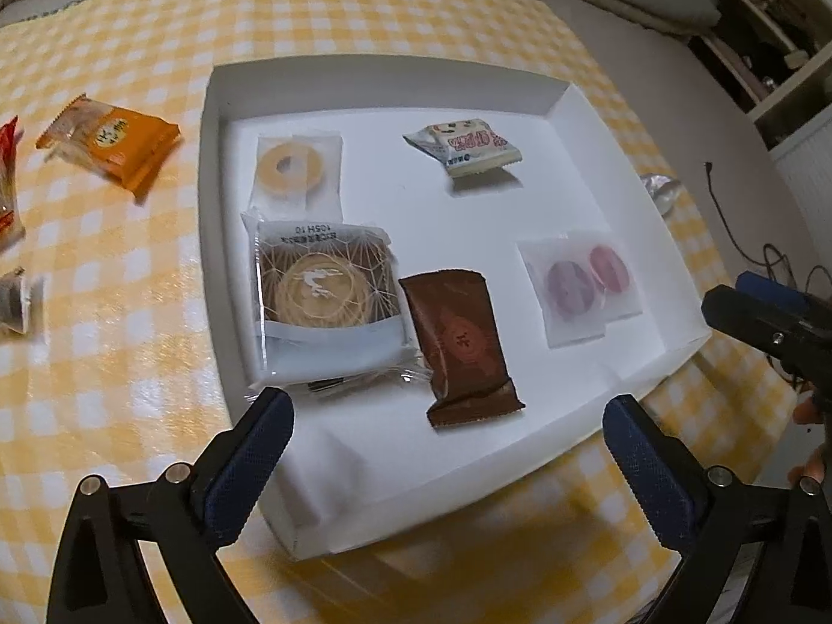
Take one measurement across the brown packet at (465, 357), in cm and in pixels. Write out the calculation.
Real span ≈ 8.4 cm
Edges: (447, 269), (478, 421)
Apparent span = √((478 - 447)² + (421 - 269)²) = 155 px
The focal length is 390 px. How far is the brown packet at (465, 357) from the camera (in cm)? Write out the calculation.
Depth = focal length · real span / apparent span = 390 · 8.4 / 155 = 21.1 cm
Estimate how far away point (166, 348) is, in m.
0.15
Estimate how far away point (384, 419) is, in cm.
18.0
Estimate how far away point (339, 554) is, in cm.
14.5
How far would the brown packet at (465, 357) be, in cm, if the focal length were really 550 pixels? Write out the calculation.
Depth = focal length · real span / apparent span = 550 · 8.4 / 155 = 29.8 cm
